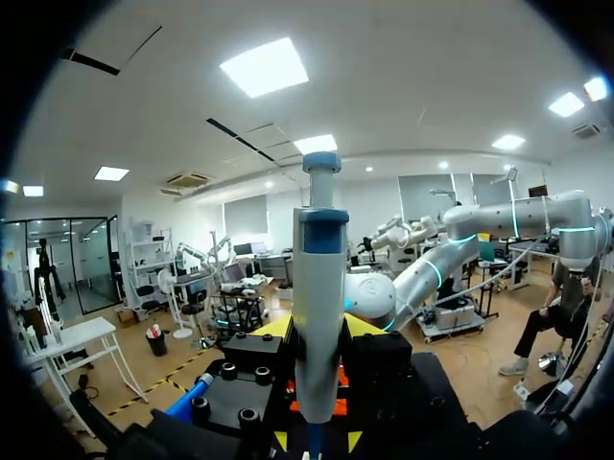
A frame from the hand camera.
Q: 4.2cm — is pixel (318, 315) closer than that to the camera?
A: no
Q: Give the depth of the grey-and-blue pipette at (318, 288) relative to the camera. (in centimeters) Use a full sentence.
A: The camera is separated from the grey-and-blue pipette at (318, 288) by 8.1cm.
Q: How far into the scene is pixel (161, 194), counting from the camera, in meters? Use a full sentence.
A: Looking through the camera, pixel (161, 194) is about 3.868m away.
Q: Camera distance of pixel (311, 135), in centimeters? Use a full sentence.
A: Relative to the camera, pixel (311, 135) sits at a depth of 261.9cm.
